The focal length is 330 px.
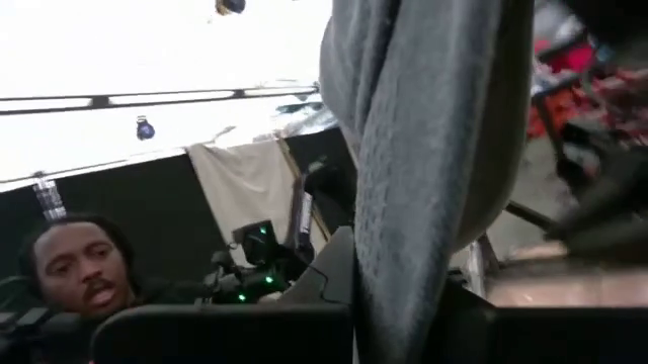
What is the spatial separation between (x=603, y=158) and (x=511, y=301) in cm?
47.3

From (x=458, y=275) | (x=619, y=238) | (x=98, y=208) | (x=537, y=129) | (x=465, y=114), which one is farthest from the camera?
(x=537, y=129)

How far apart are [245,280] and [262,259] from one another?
0.159 ft

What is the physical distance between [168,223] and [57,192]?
586 mm

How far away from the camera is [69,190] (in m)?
1.798

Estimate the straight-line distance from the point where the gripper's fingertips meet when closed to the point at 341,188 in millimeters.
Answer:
642

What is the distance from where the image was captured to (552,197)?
8.372 ft

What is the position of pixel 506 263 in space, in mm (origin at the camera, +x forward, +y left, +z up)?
(708, -395, -172)

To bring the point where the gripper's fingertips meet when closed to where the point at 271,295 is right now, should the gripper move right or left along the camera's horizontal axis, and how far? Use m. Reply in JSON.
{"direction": "left", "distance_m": 0.106}

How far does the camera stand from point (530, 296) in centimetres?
59.4

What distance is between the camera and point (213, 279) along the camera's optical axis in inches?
24.44

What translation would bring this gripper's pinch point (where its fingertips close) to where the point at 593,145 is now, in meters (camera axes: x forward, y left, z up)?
(0.139, -0.195, 0.049)

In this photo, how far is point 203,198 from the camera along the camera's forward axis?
2217 mm

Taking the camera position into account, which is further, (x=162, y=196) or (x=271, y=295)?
(x=162, y=196)

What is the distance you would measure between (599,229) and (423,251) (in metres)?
0.204

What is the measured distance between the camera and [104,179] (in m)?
1.924

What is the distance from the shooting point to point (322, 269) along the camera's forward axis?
0.241 feet

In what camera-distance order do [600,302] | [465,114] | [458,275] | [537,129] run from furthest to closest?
[537,129], [458,275], [600,302], [465,114]

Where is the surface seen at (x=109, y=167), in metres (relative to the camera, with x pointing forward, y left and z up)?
(1.975, 1.313, 0.105)

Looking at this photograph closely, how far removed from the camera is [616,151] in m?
0.223

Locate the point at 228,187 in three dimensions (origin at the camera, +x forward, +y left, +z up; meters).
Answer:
(2.402, 0.714, -0.023)

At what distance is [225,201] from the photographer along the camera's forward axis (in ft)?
7.665

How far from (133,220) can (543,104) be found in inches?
112.28

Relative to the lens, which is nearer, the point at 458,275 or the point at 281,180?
the point at 458,275

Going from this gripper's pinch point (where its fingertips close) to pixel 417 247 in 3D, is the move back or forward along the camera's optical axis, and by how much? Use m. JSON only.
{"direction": "back", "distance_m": 0.050}

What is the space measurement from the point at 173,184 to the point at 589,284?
84.65 inches
